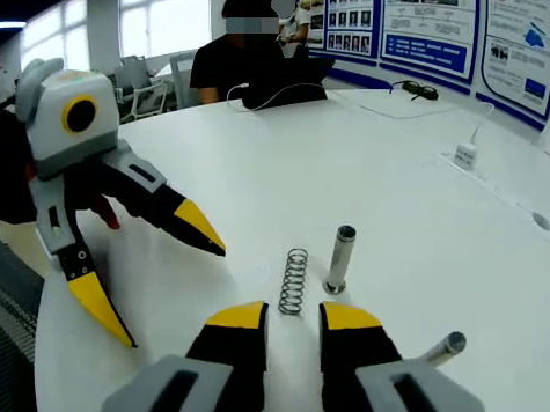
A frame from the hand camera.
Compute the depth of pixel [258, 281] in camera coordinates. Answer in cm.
The depth is 17.8 centimetres.

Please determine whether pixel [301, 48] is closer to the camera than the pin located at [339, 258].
no

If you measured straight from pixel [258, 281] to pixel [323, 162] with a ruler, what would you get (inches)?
7.9 inches

